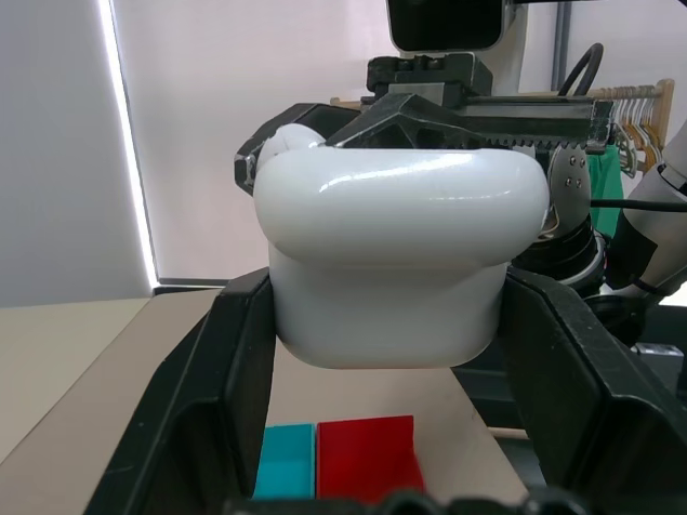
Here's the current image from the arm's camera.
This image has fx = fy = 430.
The distance from the camera to the spot at pixel x=434, y=139 is 4.5 inches.
The Euclidean distance from the spot at pixel x=434, y=139 to the spot at pixel x=556, y=199 measures 7.4 inches.
The distance from the camera to the spot at pixel x=565, y=29 comes out to 39.4 inches.
The real-world distance between the spot at pixel x=517, y=301 and the spot at pixel x=401, y=433 is approximately 10.1 inches.
The spot at pixel x=556, y=199 is at a depth of 10.5 inches.
Between the spot at pixel x=401, y=433 and the spot at pixel x=185, y=353, the object deeper in the scene is the spot at pixel x=401, y=433.
Seen from the camera, the spot at pixel x=401, y=162 lies at a depth of 2.9 inches.
Relative to the camera, the spot at pixel x=517, y=301 sits at a depth of 3.4 inches.
